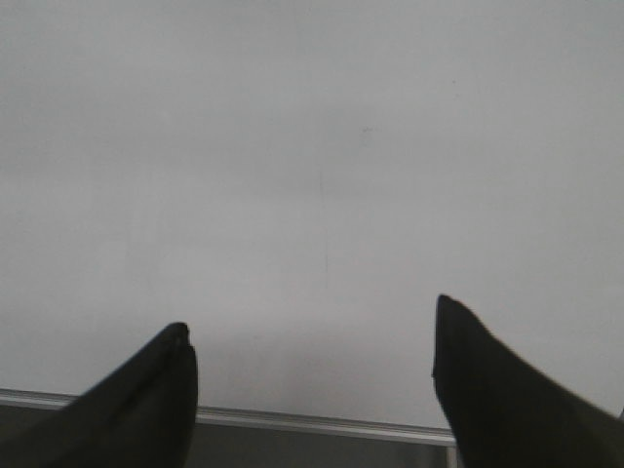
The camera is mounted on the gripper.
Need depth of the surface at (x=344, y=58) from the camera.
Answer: 26.9 centimeters
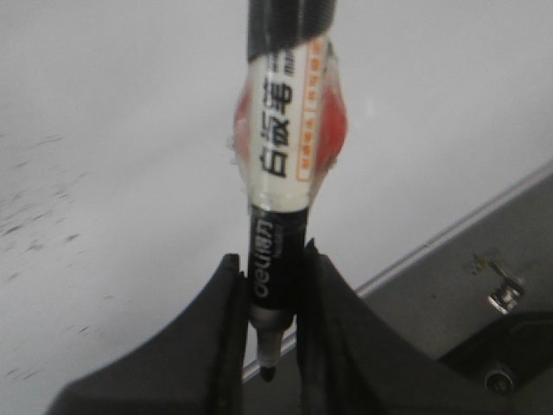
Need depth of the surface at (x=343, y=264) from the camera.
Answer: 37.4 centimeters
